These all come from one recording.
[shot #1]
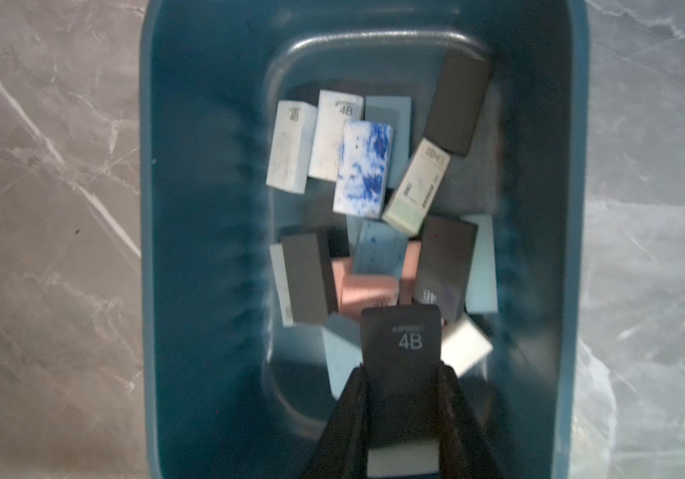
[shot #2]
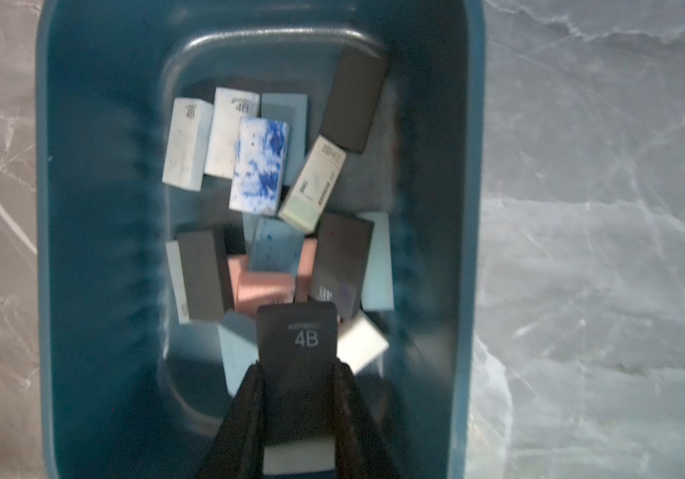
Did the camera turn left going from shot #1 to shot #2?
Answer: no
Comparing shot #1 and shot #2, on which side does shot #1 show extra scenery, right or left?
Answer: left
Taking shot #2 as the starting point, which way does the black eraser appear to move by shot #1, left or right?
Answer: right
